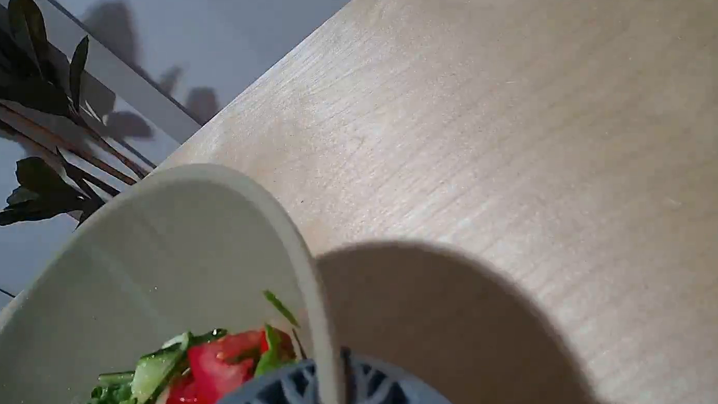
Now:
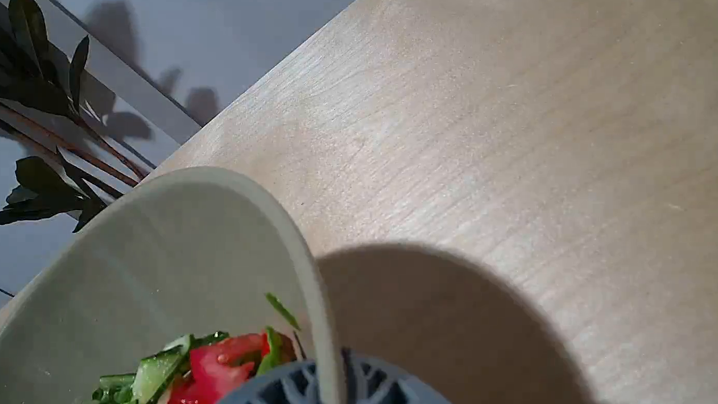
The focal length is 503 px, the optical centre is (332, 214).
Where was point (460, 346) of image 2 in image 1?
[459, 342]
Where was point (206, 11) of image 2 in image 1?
[205, 11]
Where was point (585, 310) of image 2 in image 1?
[583, 305]
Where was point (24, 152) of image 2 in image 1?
[25, 152]
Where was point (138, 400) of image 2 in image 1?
[137, 398]
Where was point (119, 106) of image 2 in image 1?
[119, 106]
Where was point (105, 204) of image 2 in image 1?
[102, 203]
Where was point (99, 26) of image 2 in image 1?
[99, 26]
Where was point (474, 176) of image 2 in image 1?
[472, 172]
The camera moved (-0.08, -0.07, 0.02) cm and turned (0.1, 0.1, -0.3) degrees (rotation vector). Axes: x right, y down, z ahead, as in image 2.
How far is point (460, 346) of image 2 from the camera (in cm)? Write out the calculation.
Same point in image 1: (459, 342)
Lens distortion: small
With the camera's turn undone = (459, 342) rotated by (-0.1, -0.1, 0.3) degrees = (457, 344)
Parallax in x = 457 - 460 = -3 px, too small to triangulate
Depth by eye ~ 18.0 cm
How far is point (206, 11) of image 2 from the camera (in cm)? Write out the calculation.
Same point in image 1: (205, 11)
Lens distortion: small
With the camera's turn undone = (205, 11) rotated by (-0.1, -0.1, 0.3) degrees = (205, 11)
Parallax in x = 205 - 206 = -1 px, too small to triangulate
Depth by eye ~ 145.2 cm
